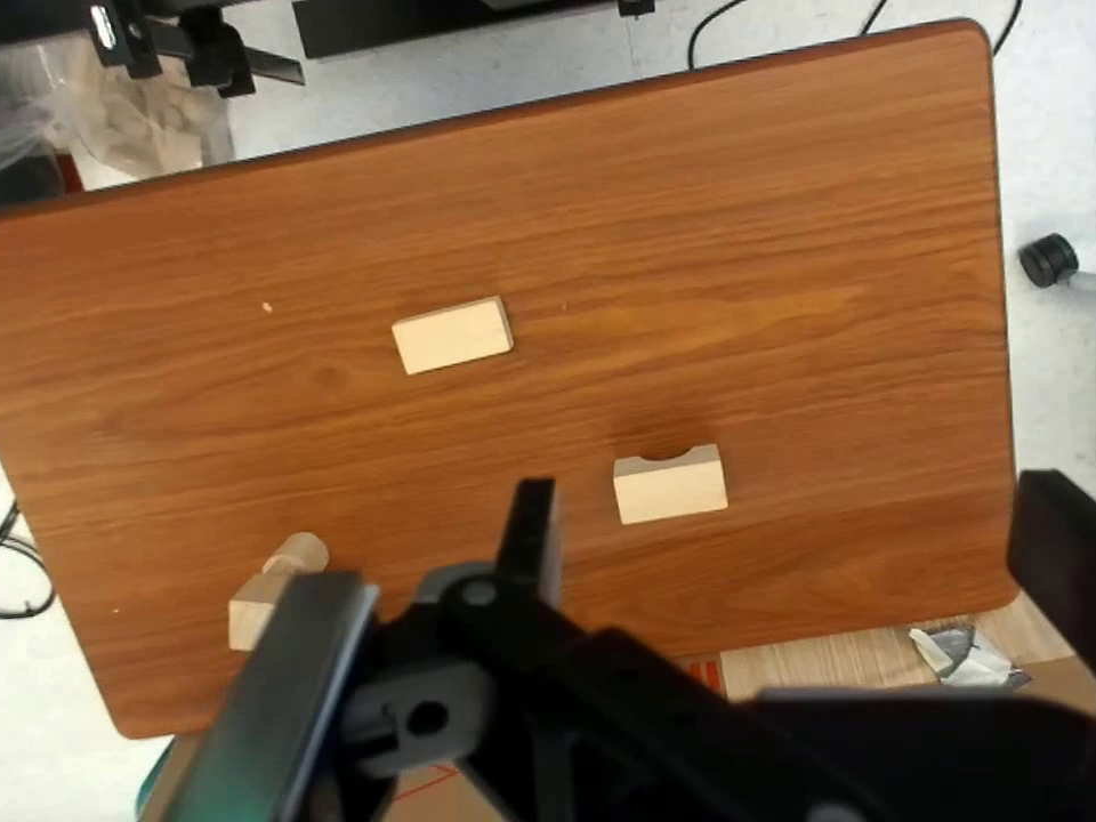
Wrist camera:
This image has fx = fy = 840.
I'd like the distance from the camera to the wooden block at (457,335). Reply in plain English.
In this image, the depth of the wooden block at (457,335) is roughly 462 mm.
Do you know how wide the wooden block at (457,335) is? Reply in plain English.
The width of the wooden block at (457,335) is 31 mm.
